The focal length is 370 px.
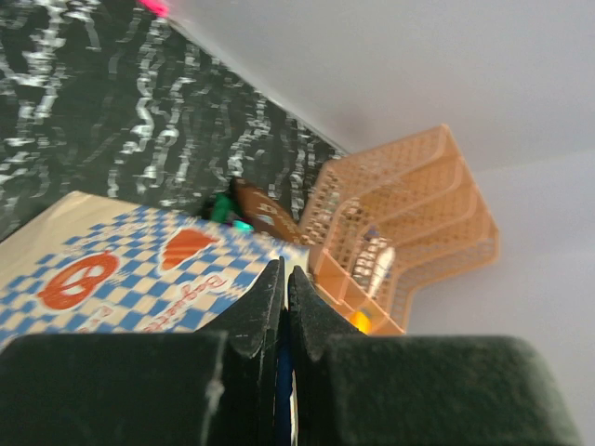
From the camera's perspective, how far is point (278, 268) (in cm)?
13.4

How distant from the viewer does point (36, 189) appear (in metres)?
0.414

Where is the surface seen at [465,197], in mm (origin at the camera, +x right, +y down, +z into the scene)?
(353, -57, 732)

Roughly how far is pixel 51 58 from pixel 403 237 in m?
0.674

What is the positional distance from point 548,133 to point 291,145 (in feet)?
1.840

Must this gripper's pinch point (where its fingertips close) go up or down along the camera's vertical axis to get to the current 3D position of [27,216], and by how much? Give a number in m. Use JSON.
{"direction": "up", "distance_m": 0.030}

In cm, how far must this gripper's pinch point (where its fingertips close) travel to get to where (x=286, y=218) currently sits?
47.0

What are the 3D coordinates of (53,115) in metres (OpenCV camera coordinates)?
(-0.290, -0.134, 0.438)

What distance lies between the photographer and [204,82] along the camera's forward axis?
24.34 inches

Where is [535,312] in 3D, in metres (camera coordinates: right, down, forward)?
(0.513, 0.183, 0.754)

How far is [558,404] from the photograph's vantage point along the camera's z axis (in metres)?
0.030

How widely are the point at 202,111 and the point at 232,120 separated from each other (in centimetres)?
6.4

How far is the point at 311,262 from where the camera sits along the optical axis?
2.105 feet

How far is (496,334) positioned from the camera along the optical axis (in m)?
0.789

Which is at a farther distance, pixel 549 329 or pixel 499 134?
pixel 499 134

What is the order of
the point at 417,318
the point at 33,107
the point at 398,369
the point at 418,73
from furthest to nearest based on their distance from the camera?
the point at 417,318, the point at 418,73, the point at 33,107, the point at 398,369

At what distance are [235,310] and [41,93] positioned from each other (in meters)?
0.478

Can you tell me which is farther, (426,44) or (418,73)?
(418,73)

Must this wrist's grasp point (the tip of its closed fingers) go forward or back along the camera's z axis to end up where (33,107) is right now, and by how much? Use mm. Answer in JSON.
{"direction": "forward", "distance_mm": 274}

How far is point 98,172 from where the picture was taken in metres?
0.467

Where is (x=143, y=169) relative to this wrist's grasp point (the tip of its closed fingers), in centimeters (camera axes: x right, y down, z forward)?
(-20.7, -9.8, 36.5)

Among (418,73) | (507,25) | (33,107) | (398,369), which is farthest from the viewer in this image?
(418,73)

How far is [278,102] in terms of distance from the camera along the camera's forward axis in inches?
29.44

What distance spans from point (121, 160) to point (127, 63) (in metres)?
0.148

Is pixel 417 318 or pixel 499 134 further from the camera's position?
pixel 417 318

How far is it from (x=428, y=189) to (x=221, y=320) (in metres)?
0.687

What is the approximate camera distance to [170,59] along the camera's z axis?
574 mm
